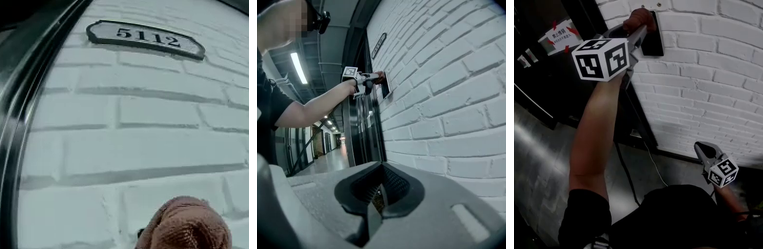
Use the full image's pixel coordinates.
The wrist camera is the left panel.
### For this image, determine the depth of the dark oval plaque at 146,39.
342 millimetres.

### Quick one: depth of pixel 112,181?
159 millimetres.

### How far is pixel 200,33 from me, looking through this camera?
468 millimetres.

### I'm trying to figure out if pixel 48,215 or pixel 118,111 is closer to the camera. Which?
Pixel 48,215.

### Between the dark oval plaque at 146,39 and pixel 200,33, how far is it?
250 millimetres.

